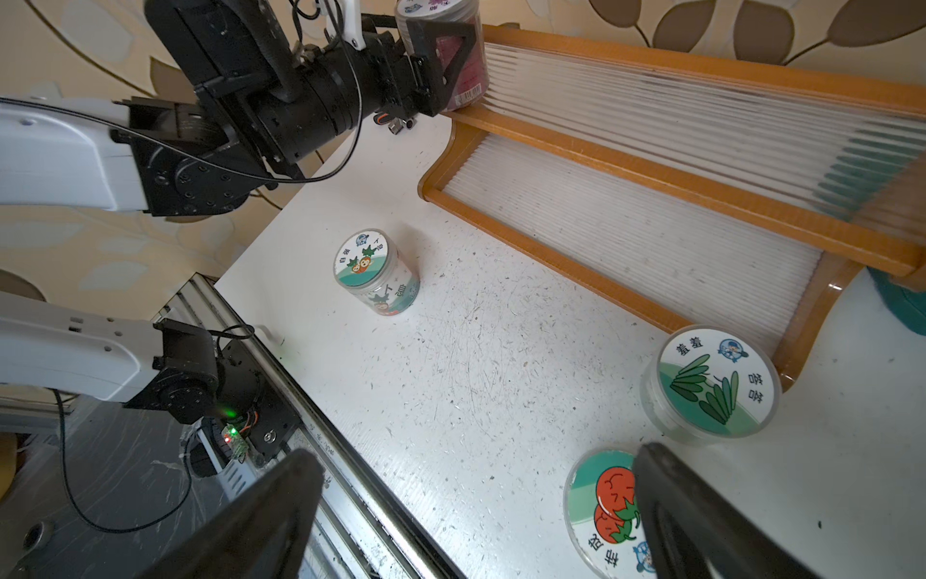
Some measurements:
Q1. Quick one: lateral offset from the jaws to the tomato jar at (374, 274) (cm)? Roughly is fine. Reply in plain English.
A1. Something like 12 cm to the left.

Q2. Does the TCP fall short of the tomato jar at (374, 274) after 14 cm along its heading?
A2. yes

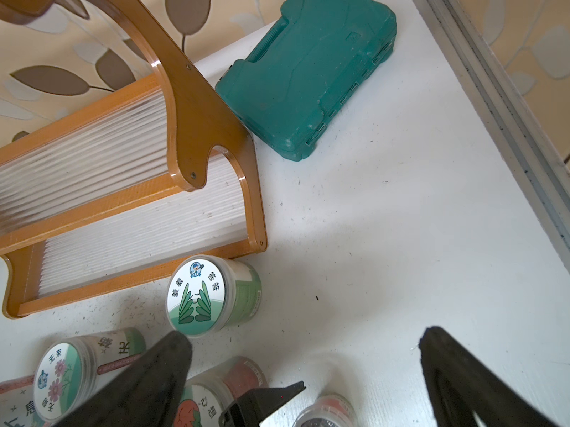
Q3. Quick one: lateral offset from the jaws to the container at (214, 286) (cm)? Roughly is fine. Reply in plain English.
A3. Something like 10 cm to the left.

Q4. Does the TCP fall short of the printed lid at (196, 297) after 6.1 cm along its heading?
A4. yes

